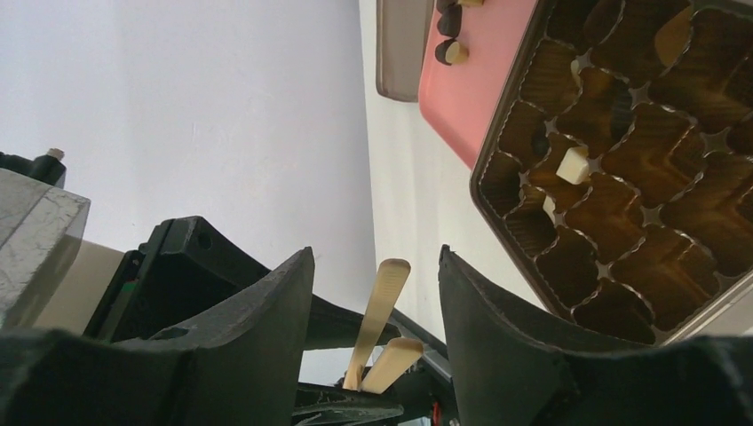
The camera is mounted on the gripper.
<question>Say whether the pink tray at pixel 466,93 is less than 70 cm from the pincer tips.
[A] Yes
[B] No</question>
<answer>A</answer>
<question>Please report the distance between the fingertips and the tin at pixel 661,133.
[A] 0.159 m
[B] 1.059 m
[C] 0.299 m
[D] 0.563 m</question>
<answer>A</answer>
